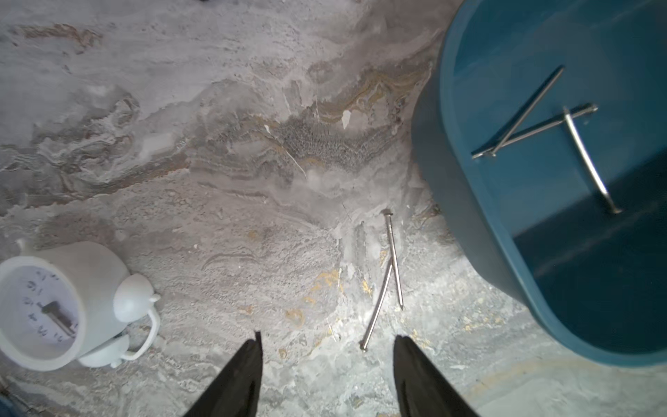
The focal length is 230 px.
### Let me know whether pixel (343, 134) is farther from the camera than 0.3 meters.
Nope.

### From the camera, how far is pixel (146, 176) in metres? Digits only.
0.196

### Pixel (340, 87) and pixel (263, 338): which is further from the camera?
pixel (263, 338)

### For the log: distance between pixel (343, 134) and pixel (263, 338) in metres? Digits only.
0.173

### What's the camera's distance to pixel (563, 219) in metres? Digits only.
0.169

